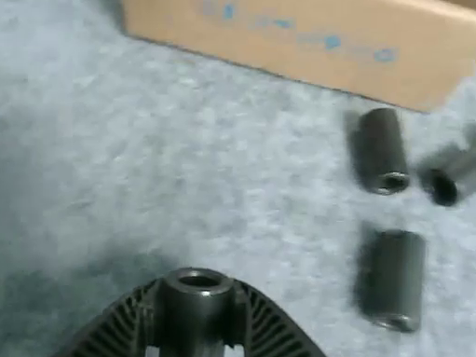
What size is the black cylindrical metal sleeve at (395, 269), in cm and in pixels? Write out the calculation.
True span ≈ 3.6 cm
Edges: (391, 328), (398, 230)
Apparent span = √((398 - 391)² + (328 - 230)²) = 98 px
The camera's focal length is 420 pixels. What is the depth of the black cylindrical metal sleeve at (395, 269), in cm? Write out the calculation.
Depth = focal length · true span / apparent span = 420 · 3.6 / 98 = 15.4 cm
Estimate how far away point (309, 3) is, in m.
0.16
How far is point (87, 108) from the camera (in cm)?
18.1
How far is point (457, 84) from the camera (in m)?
0.18
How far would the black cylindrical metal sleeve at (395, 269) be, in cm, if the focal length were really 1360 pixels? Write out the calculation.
Depth = focal length · true span / apparent span = 1360 · 3.6 / 98 = 50.0 cm
